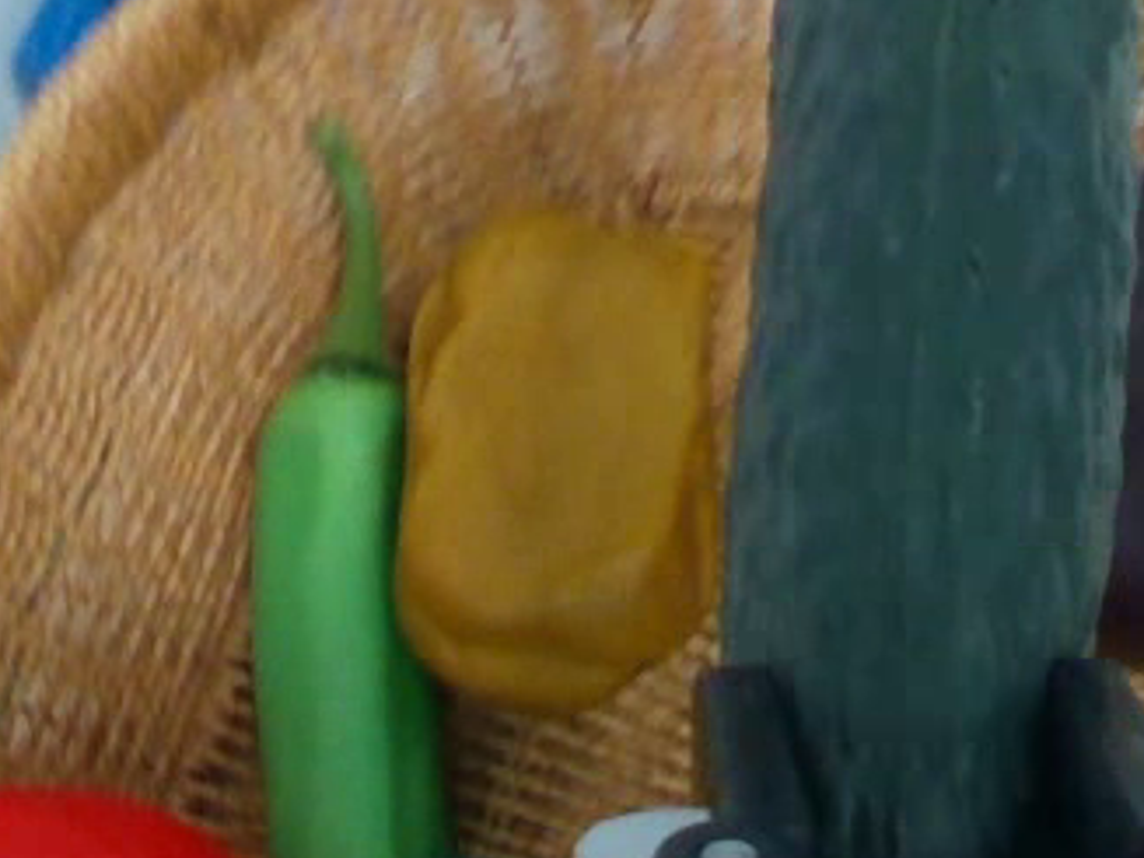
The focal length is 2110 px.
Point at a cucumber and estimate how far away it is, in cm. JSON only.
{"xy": [946, 229], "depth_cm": 17.7}
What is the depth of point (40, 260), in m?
0.36
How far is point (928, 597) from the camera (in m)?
0.17
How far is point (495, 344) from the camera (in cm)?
35.3
